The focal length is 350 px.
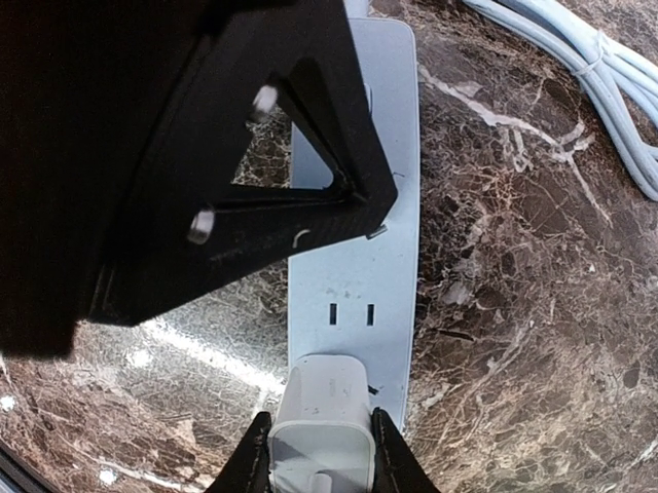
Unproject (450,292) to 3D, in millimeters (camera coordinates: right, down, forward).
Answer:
(58, 20, 148)

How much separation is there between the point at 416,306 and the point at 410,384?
37mm

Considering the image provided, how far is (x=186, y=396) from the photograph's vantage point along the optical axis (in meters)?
0.157

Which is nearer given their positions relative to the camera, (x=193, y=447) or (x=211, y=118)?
(x=211, y=118)

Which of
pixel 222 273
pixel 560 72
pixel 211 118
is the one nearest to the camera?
pixel 211 118

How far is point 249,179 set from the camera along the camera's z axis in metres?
0.153

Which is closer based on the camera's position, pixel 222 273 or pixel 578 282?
pixel 222 273

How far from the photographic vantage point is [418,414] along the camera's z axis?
15.0 cm

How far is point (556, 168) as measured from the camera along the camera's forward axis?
143 mm

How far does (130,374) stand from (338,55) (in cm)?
17.8

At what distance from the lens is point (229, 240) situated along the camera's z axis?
0.062 meters

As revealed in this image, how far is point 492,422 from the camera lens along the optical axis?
0.147 meters

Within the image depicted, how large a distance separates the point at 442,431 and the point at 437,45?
0.188 m

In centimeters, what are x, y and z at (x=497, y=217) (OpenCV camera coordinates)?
(8.0, -1.4, 14.6)

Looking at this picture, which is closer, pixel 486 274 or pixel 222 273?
pixel 222 273

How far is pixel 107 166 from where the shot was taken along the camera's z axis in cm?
3.4

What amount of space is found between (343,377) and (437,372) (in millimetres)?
67

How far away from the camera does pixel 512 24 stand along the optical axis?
0.134m

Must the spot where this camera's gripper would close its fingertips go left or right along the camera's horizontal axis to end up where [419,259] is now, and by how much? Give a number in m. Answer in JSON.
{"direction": "right", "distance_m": 0.043}

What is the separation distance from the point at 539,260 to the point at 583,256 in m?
0.029

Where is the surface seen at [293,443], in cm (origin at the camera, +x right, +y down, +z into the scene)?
(-0.7, 5.0, 8.0)

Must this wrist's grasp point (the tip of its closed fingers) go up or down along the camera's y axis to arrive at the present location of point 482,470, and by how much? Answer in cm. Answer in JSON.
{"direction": "down", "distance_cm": 6.7}

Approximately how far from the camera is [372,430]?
84 mm

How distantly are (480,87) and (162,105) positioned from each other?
0.514ft

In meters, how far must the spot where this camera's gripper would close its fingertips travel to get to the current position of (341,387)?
0.013

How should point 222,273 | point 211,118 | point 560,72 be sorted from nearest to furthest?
point 211,118 → point 222,273 → point 560,72

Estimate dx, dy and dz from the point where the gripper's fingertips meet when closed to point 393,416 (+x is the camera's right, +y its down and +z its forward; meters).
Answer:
(0.027, 0.012, 0.027)
